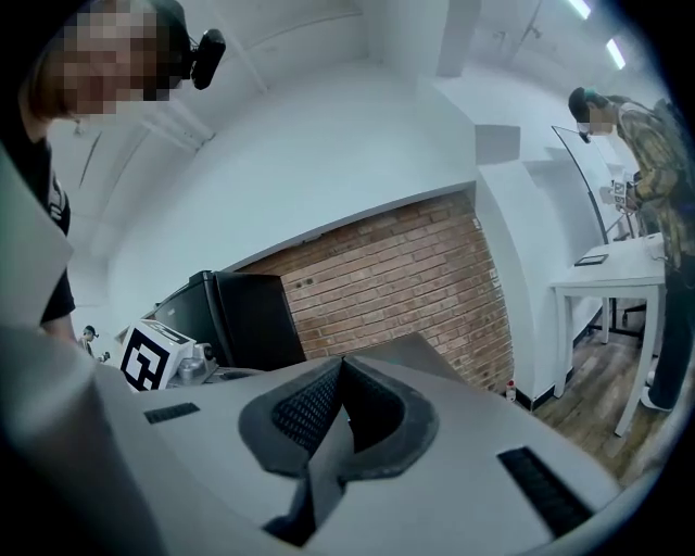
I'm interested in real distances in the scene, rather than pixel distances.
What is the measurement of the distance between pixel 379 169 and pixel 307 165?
1.348ft

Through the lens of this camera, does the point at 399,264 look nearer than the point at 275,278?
No

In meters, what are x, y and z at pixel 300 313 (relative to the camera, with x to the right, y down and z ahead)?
(-0.269, 0.223, 0.925)

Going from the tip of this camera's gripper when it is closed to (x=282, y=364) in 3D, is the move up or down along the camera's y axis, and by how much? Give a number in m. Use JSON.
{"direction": "down", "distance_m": 0.265}

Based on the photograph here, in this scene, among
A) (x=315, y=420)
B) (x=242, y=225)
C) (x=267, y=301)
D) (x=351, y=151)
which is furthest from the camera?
(x=242, y=225)

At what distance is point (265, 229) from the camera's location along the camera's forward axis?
2.773ft

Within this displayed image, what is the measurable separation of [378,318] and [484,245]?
76.8 centimetres

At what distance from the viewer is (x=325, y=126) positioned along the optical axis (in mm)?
845

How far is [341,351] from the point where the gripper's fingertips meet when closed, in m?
0.855

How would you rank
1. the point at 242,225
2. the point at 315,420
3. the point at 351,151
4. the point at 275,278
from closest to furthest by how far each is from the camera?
1. the point at 315,420
2. the point at 275,278
3. the point at 351,151
4. the point at 242,225

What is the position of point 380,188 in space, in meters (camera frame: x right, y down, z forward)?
(0.174, -0.440, 0.766)

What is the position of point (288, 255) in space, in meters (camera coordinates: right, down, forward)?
(-0.352, -0.117, 0.961)

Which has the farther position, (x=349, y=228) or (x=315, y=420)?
(x=349, y=228)

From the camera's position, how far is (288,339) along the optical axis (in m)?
0.609

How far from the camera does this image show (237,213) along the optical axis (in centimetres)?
88.8

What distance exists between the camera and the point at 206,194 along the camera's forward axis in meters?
0.958

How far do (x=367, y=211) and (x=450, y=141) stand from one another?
684 millimetres

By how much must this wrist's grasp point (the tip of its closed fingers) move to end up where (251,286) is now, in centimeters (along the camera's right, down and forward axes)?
(-31.8, -1.5, 41.0)

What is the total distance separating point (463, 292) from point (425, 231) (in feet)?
1.325

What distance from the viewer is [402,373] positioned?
7.6 cm

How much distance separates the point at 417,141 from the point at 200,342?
4.360 ft

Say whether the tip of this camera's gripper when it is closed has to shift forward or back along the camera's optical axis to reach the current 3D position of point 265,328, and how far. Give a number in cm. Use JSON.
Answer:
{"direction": "forward", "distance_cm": 40.4}

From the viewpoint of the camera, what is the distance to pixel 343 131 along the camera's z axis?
82.3cm

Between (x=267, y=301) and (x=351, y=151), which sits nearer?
(x=267, y=301)

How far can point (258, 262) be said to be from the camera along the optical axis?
0.988m

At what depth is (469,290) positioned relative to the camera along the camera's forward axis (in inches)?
31.28

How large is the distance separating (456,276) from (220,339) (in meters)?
1.055
